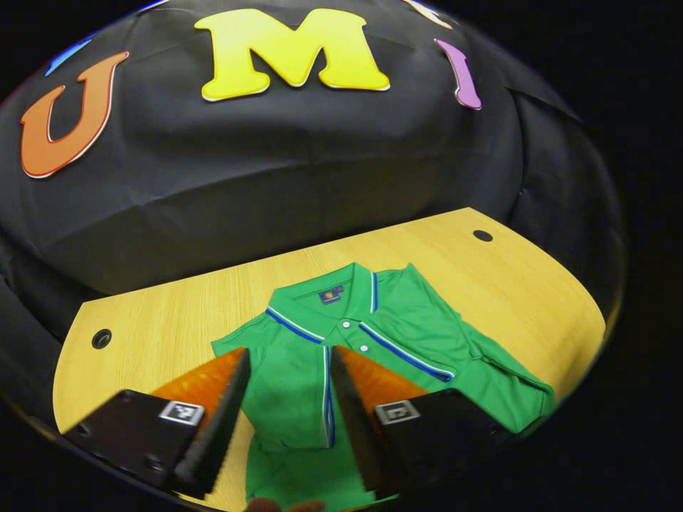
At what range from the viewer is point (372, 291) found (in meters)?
0.32

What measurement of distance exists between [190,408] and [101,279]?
0.47m

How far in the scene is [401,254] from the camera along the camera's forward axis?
408 mm

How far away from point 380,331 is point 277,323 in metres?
0.13

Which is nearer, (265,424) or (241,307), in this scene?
(265,424)

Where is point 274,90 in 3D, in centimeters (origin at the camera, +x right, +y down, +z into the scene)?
(-8.8, -31.0, 26.7)

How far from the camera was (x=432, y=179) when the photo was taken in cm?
47.7

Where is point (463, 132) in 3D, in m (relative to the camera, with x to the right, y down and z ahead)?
(0.325, -0.339, 0.426)

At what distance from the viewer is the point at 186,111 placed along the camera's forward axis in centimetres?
22.1

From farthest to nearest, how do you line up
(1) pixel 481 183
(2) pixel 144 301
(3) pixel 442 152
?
(1) pixel 481 183 → (3) pixel 442 152 → (2) pixel 144 301

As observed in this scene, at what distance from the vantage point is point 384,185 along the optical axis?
44.1 cm

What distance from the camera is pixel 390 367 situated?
215 mm

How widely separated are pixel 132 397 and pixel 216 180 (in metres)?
0.35

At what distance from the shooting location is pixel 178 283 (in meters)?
0.34

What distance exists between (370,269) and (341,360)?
252 mm

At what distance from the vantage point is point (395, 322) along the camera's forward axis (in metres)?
0.27

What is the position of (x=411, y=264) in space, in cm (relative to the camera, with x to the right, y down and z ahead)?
(11.4, 1.4, 35.7)

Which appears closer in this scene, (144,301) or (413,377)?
(413,377)

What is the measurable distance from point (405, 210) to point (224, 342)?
0.46m

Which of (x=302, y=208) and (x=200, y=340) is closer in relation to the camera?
(x=200, y=340)

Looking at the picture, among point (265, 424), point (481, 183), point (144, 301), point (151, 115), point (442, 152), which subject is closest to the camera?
point (265, 424)

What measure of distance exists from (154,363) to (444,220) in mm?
662

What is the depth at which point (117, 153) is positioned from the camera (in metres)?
0.19
